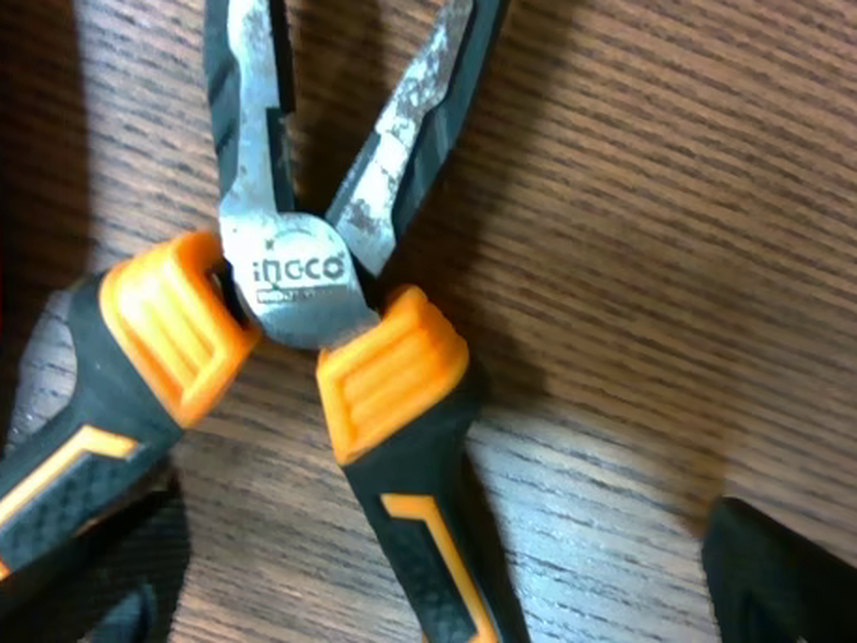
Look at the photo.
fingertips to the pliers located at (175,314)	5 cm.
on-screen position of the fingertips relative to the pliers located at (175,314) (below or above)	Below.
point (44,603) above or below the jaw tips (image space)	Below.
